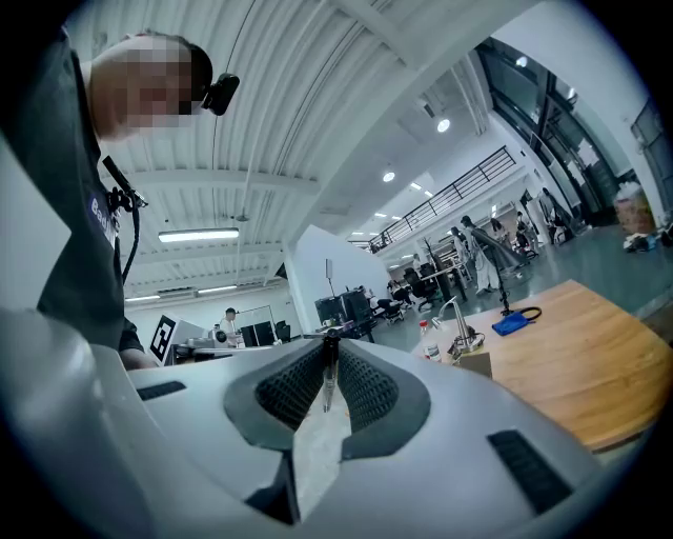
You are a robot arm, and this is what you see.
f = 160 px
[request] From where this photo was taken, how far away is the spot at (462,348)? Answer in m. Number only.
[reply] 0.553
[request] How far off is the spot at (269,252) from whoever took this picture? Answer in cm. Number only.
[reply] 330.3
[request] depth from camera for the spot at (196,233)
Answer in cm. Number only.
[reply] 164.4
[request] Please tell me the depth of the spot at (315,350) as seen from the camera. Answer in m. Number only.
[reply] 0.091
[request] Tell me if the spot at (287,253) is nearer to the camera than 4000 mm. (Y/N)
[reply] Y
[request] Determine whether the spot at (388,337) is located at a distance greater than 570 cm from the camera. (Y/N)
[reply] N
